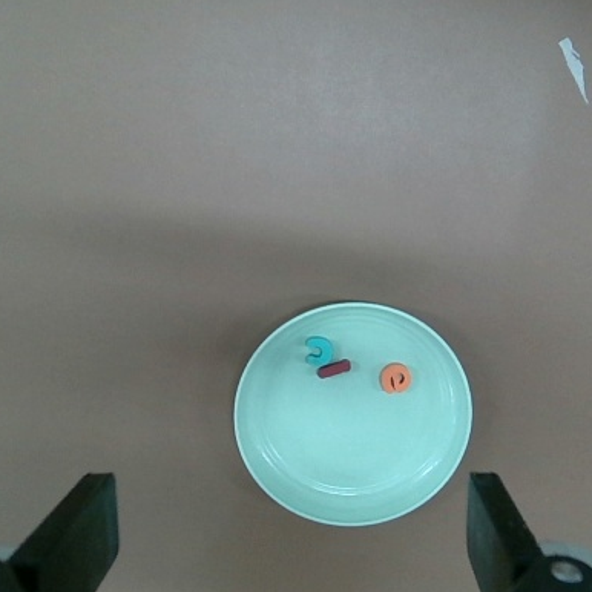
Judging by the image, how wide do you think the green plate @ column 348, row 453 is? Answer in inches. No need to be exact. 8 inches.
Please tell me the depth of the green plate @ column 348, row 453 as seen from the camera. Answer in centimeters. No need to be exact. 52 centimeters.
